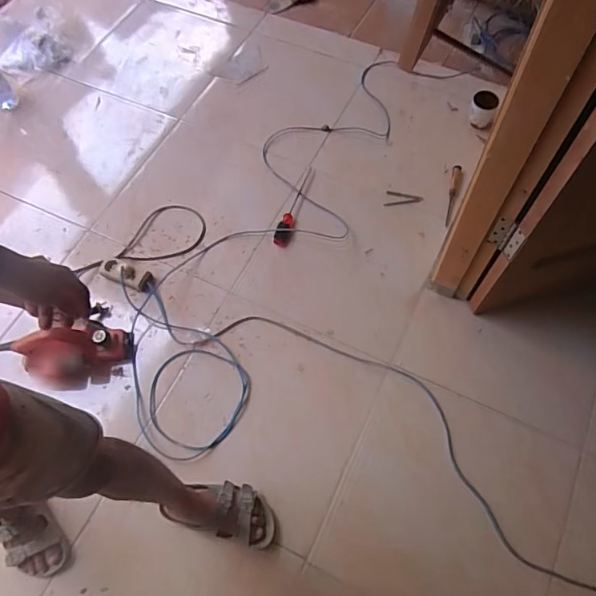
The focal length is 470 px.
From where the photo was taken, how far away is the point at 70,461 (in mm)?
662

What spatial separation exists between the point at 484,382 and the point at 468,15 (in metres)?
1.34

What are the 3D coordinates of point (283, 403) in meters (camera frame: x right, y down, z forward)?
(-0.033, 0.260, 1.188)

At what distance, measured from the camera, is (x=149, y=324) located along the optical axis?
1.28 metres

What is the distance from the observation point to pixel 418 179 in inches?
54.14

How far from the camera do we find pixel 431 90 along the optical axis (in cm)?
152.1

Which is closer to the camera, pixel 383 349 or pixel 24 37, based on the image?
pixel 383 349

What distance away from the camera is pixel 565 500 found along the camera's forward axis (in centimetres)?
101.3

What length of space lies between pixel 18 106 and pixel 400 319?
145.0 centimetres

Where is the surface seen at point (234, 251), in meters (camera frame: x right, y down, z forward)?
(-0.177, -0.134, 1.357)

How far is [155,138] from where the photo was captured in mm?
1540

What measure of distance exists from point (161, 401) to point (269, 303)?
14.35 inches

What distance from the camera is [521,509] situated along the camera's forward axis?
1.03 m

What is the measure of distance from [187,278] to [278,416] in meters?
0.46

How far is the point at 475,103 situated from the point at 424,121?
0.26 metres

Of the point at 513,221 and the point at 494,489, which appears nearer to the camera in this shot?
the point at 513,221

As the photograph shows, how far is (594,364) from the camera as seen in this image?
1.09 meters

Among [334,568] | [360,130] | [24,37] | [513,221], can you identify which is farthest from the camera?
[24,37]

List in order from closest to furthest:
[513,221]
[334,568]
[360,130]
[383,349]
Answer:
1. [513,221]
2. [334,568]
3. [383,349]
4. [360,130]

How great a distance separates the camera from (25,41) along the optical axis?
5.287ft

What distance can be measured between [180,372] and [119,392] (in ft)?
0.50

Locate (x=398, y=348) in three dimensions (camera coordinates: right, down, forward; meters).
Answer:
(0.260, 0.130, 1.198)

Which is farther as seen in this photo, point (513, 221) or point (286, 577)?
point (286, 577)
